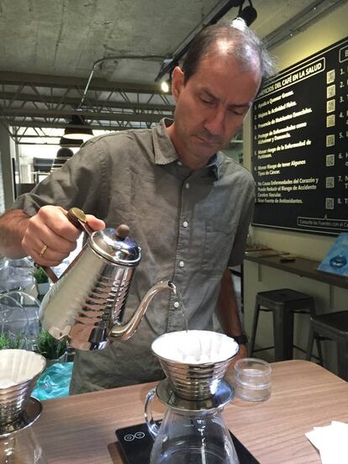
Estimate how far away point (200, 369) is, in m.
0.600
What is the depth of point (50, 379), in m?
1.841
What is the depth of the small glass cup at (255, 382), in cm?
103.0
